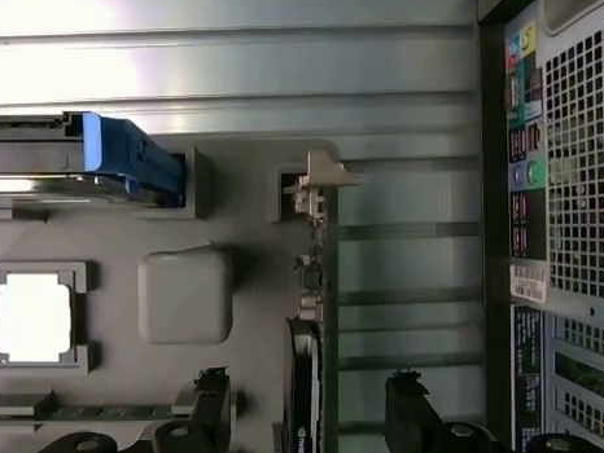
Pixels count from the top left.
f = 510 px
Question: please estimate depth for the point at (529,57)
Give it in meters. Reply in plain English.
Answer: The distance between the lens and the point at (529,57) is 0.272 meters.

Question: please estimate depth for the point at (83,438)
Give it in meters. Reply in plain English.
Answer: The distance between the lens and the point at (83,438) is 0.099 meters.

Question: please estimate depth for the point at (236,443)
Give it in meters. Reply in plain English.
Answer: The distance between the lens and the point at (236,443) is 0.299 meters.

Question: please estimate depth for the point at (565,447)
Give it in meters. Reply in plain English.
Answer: The distance between the lens and the point at (565,447) is 0.101 meters.

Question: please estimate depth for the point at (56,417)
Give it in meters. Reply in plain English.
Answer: The distance between the lens and the point at (56,417) is 0.272 meters.

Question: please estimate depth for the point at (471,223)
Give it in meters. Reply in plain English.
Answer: The distance between the lens and the point at (471,223) is 0.310 meters.

